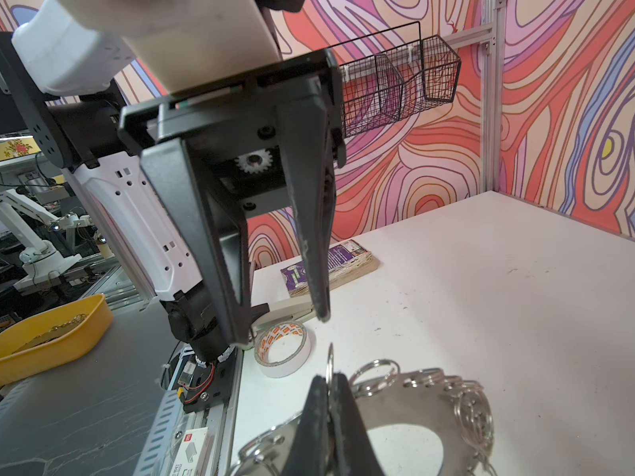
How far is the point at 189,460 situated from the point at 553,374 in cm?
45.1

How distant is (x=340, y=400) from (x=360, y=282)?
1.602 feet

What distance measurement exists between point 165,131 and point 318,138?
6.7 centimetres

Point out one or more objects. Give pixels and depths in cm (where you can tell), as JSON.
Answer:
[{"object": "tape roll", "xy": [289, 369], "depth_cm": 41.2}, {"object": "key ring", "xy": [412, 405]}]

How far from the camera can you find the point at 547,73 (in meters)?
0.549

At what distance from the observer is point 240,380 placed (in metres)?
0.433

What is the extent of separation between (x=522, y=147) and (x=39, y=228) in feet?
5.143

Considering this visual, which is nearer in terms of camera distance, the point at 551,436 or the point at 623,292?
the point at 551,436

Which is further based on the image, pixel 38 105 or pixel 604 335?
pixel 604 335

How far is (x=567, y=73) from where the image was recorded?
1.677 ft

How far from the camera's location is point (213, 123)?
117 millimetres

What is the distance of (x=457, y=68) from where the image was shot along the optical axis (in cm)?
49.4

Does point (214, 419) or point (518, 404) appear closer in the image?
point (518, 404)

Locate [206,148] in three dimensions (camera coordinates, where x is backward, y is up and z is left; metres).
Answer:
(-0.126, 0.039, 0.051)

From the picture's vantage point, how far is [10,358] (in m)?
0.543

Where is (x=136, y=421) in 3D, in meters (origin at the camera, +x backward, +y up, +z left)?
(-0.416, -0.260, 0.274)

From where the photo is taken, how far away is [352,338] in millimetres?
438

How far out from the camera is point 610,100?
0.455 meters
